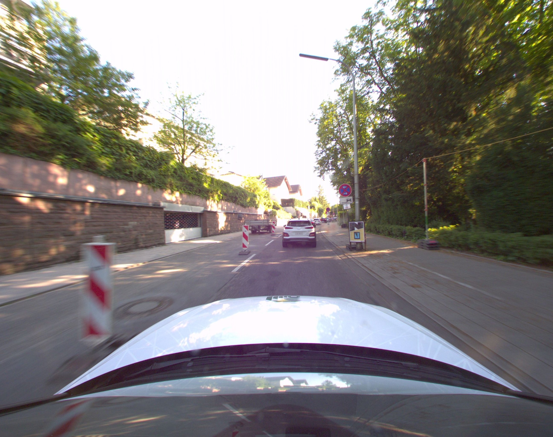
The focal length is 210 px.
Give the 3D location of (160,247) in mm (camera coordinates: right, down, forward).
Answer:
(-6667, 1665, 11546)

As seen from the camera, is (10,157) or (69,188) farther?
(69,188)

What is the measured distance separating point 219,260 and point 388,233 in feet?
34.4

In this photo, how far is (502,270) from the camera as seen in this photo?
4.77m

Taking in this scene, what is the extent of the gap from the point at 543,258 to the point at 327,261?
200 inches

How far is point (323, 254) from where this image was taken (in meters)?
8.76

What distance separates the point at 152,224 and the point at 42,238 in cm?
496

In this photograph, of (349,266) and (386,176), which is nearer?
(349,266)

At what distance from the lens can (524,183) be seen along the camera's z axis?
19.0 feet

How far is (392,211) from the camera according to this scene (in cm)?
1284

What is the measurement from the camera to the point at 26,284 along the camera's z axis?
16.3ft

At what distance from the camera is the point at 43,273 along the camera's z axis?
19.4 feet

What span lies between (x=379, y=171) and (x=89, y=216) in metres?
14.2

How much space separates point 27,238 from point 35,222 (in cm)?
52

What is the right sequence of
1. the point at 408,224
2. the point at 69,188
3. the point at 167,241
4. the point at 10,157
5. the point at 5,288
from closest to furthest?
the point at 5,288 < the point at 10,157 < the point at 69,188 < the point at 408,224 < the point at 167,241

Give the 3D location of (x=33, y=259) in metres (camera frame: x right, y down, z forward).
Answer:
(-7.62, 1.29, 6.40)

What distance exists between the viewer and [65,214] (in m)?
7.37

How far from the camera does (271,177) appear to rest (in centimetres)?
7010

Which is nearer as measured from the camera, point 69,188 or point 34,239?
point 34,239

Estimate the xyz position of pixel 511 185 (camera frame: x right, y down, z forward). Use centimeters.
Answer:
(669, -91, 598)

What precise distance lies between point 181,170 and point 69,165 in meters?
8.21

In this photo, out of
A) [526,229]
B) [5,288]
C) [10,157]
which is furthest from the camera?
[10,157]

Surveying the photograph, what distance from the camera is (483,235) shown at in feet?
20.2
